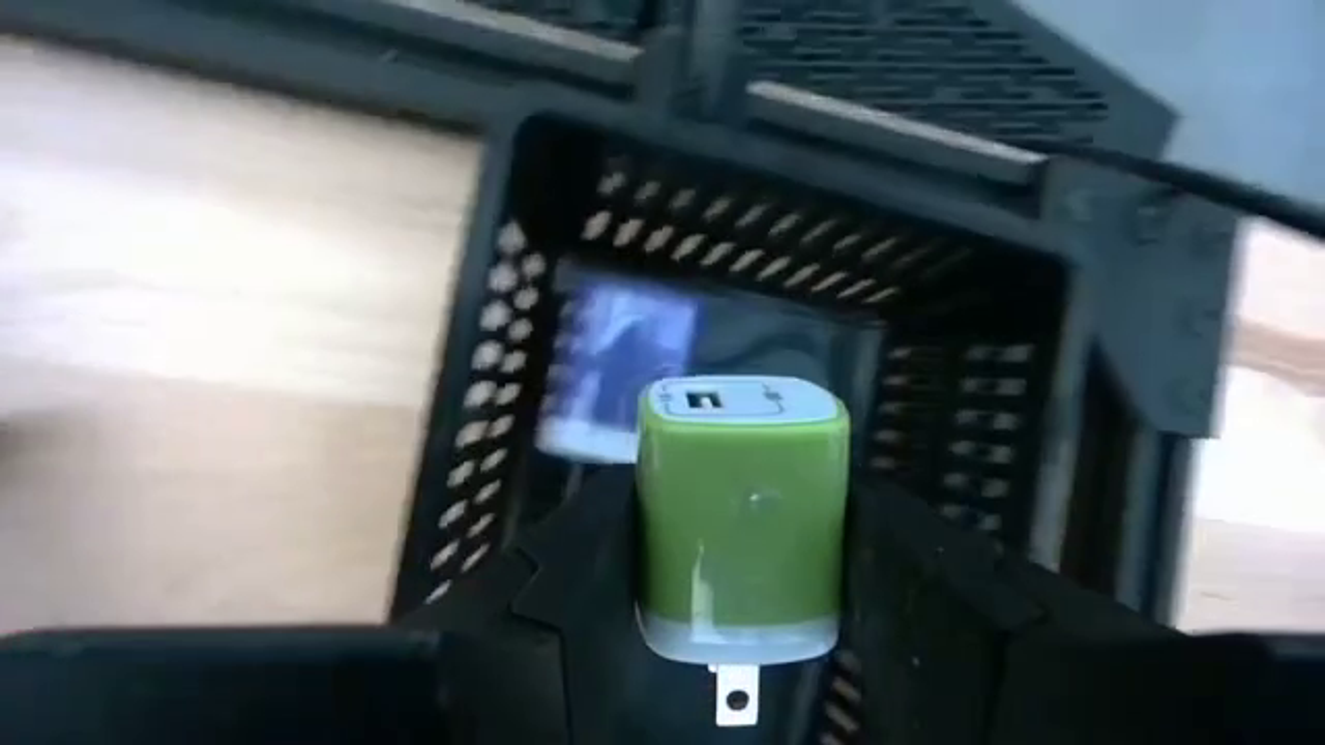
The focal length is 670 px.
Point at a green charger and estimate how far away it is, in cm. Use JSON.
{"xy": [742, 466], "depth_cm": 8.7}
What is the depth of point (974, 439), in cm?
14.4
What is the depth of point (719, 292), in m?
0.164
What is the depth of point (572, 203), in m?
0.136
